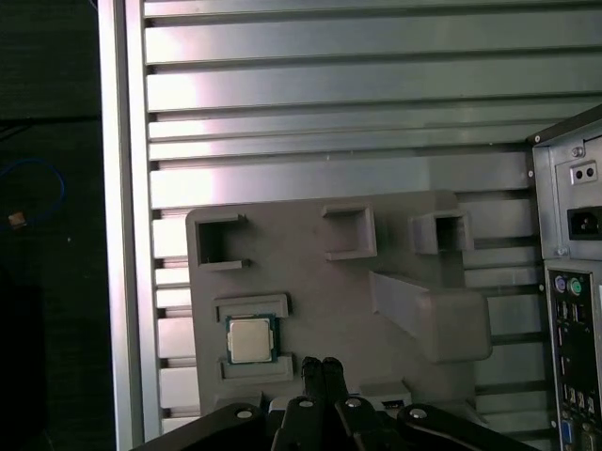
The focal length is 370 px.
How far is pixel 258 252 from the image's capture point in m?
0.295

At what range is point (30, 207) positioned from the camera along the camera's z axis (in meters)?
1.142

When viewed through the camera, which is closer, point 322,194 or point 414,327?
point 414,327

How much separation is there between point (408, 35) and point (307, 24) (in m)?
0.086

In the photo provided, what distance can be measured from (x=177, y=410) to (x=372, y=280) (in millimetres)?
188

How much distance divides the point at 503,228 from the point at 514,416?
15.5cm

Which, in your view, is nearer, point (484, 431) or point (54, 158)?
point (484, 431)

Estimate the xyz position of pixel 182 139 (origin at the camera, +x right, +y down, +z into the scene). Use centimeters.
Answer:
(-9.7, -7.4, 30.4)

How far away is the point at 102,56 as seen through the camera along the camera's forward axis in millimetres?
304

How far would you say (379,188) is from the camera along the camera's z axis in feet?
0.999

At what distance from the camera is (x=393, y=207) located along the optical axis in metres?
0.300

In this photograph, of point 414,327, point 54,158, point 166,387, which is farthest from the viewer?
point 54,158

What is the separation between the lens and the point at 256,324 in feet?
0.915

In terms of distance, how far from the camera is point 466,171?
0.308 meters

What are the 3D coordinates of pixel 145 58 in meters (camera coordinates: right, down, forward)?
(-0.129, -0.142, 0.305)

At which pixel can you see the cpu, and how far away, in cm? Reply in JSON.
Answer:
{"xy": [249, 339], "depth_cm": 27.8}

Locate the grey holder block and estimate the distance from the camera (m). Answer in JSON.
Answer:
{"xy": [310, 272], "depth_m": 0.295}

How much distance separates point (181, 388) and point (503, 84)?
36.7 centimetres

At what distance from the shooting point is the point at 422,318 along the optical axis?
161 mm
